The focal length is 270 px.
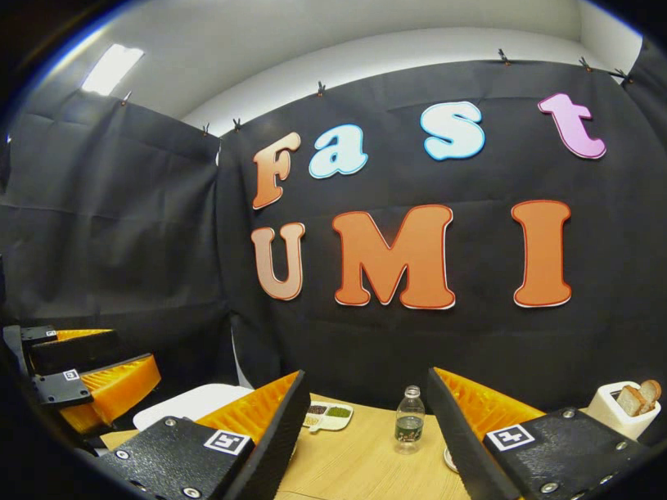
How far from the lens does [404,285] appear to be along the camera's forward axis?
680 millimetres

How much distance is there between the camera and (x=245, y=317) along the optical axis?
3.299 ft

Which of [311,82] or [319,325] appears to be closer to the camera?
[319,325]

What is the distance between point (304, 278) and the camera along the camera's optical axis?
0.86 metres

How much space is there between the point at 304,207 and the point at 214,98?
3.796 ft

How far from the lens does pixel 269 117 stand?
1.02 meters

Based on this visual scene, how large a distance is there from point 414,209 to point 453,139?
264mm

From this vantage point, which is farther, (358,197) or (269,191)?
(269,191)

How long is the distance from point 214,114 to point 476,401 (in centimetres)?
172.2

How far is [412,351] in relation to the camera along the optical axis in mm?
654

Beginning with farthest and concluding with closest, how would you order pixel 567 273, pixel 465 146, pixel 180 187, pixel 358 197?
pixel 180 187, pixel 358 197, pixel 465 146, pixel 567 273

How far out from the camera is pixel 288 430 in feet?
0.31

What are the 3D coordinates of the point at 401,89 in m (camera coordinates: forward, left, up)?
(0.713, -0.210, 0.623)

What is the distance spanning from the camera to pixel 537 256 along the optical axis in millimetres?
501

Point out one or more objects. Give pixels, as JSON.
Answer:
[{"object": "pale wooden table", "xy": [362, 465]}]

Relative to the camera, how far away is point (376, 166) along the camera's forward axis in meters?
0.74

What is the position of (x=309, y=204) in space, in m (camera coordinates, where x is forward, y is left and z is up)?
(0.859, 0.081, 0.173)

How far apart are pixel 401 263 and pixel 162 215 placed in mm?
907
